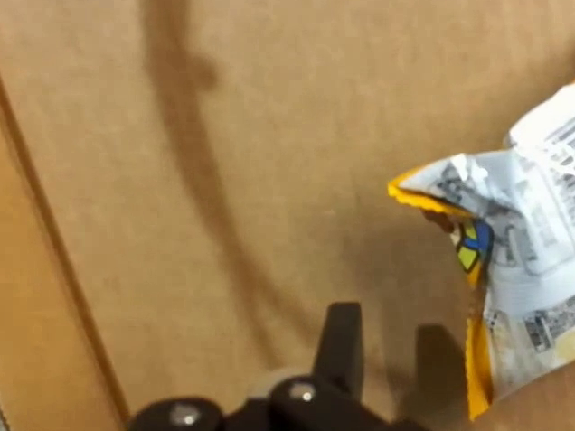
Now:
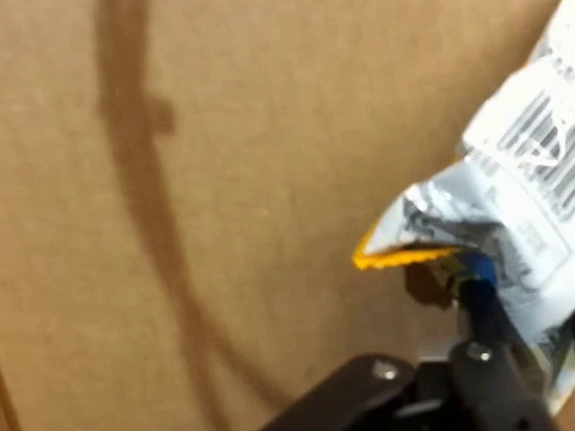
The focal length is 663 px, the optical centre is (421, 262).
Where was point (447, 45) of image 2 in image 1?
[495, 61]
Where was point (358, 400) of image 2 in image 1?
on the gripper
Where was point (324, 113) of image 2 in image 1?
[385, 124]
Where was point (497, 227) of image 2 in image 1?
moved
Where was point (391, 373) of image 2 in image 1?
on the gripper
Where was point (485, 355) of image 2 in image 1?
on the gripper
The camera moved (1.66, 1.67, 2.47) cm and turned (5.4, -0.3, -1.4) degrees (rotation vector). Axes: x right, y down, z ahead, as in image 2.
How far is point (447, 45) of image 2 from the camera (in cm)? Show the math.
In image 1: (495, 61)
Lens distortion: small
Without the rotation = (495, 61) rotated by (-5.4, 0.3, 1.4) degrees = (501, 129)
Parallax in y = 129 - 45 = 84 px
Pixels from centre = 129 - 262 = -133 px
Depth = (focal length · move down - pixels from centre · move ahead) / parallax = (663 · 1.67 - (-133) · 2.47) / 84 = (1107.21 - (-328.51)) / 84 = 1435.72 / 84 = 17.1 cm
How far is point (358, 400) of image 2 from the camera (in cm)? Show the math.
In image 1: it moves with the camera, so can't triangulate
Depth ≈ 11.1 cm
